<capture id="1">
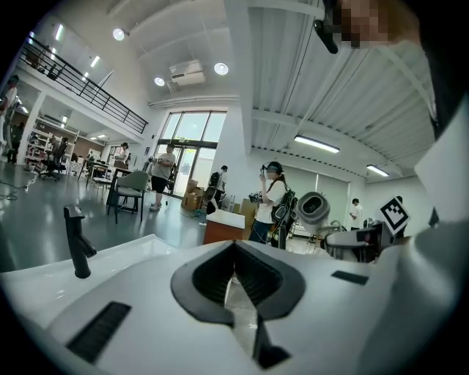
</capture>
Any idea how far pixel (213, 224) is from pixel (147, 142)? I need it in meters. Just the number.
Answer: 5.88
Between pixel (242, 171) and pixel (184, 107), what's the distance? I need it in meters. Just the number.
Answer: 4.31
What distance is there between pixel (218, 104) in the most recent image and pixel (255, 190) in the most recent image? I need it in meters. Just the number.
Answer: 4.05
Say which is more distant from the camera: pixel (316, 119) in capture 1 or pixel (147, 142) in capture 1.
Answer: pixel (147, 142) in capture 1
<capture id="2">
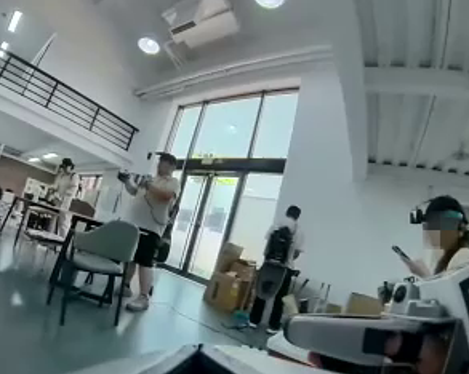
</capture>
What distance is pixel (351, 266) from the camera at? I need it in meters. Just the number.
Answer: 3.15
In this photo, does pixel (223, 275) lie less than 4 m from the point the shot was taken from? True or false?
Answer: True
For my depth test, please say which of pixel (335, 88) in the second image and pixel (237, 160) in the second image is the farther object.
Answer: pixel (237, 160) in the second image
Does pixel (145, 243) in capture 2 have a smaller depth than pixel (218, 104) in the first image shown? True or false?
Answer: True
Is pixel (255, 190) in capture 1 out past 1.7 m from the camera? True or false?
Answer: True
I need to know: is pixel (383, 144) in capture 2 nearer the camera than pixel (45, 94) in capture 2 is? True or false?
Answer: True
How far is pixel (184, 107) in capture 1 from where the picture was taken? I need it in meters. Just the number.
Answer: 4.42
